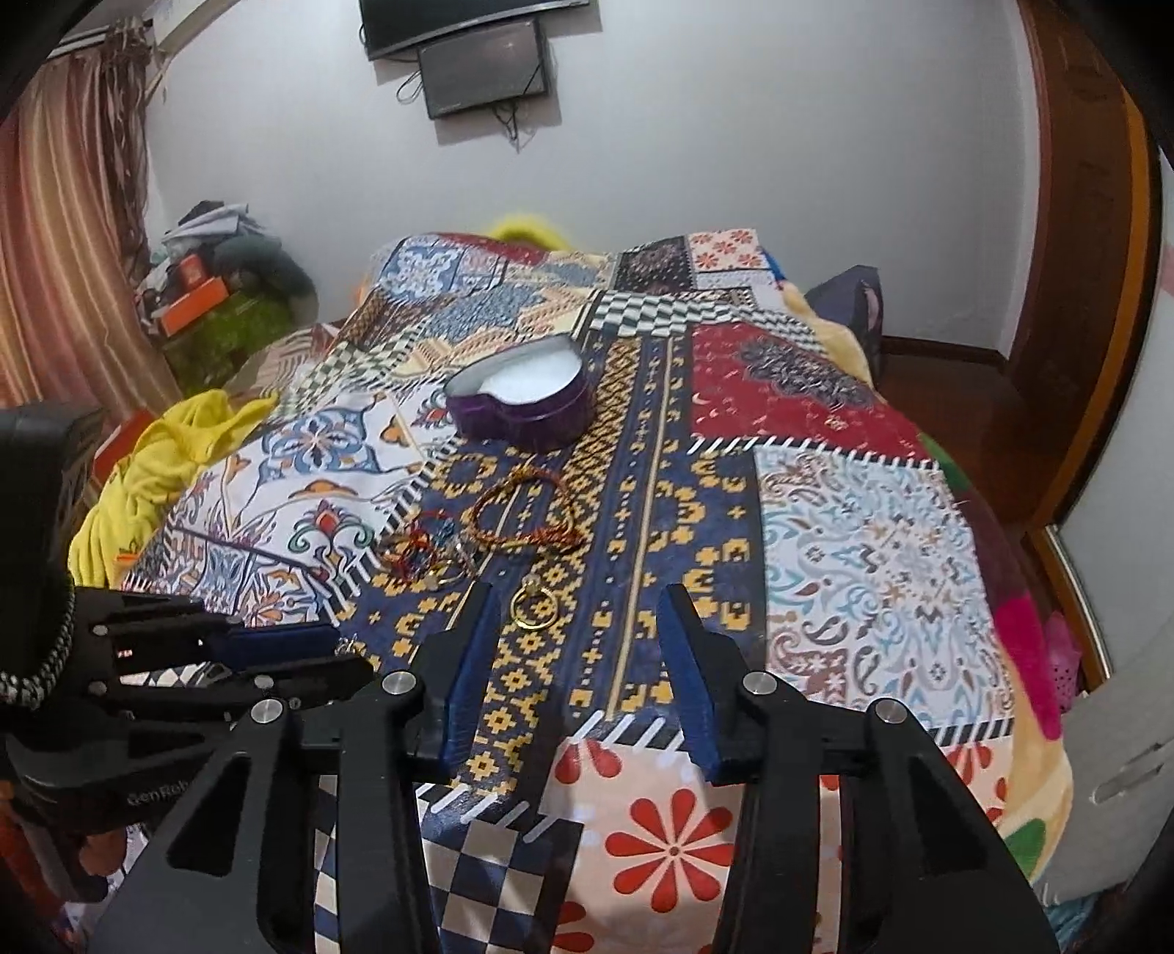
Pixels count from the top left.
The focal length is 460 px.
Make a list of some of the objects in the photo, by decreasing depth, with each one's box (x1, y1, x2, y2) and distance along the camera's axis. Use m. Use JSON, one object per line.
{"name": "yellow towel", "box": [486, 215, 570, 252], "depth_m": 1.335}
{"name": "purple heart-shaped box", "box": [444, 335, 595, 452], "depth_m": 0.286}
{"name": "patchwork bedspread", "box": [126, 230, 1071, 954], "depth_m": 0.228}
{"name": "brown beaded bracelet", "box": [467, 465, 586, 552], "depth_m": 0.204}

